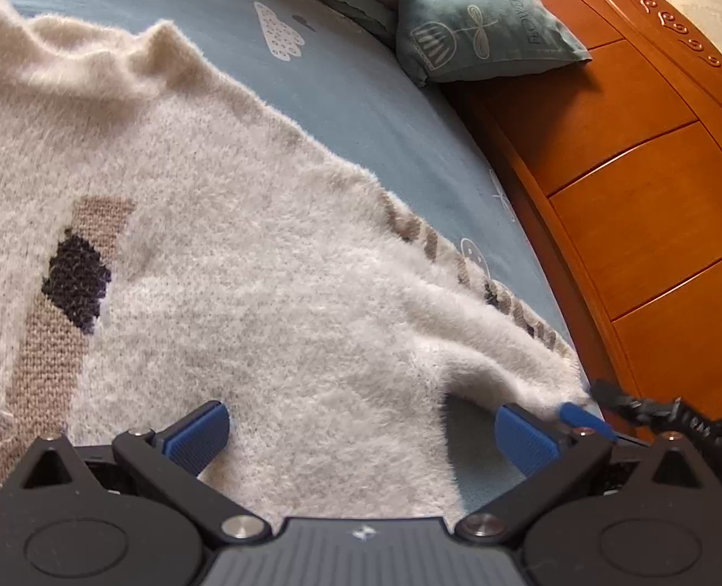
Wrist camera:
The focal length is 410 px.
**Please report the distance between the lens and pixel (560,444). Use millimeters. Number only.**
95

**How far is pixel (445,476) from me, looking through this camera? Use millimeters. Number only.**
204

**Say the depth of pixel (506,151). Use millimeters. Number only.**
740

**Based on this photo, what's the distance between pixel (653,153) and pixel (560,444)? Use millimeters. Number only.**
754

